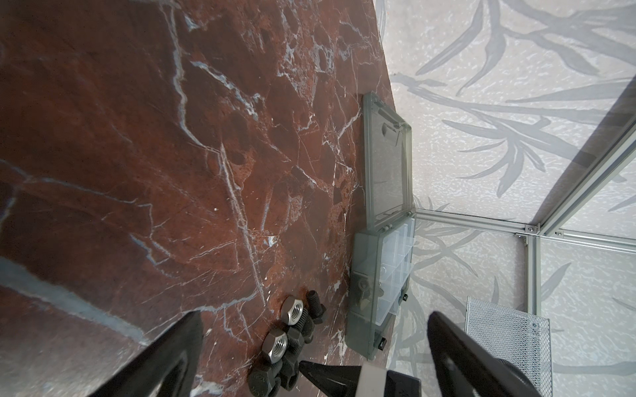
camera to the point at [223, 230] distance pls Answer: 16.3 centimeters
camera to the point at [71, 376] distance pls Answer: 10.3 centimeters
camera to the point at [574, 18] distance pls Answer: 30.8 centimeters
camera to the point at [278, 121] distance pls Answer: 19.7 centimeters
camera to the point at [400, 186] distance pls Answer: 59.5 centimeters
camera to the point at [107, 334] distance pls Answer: 11.3 centimeters
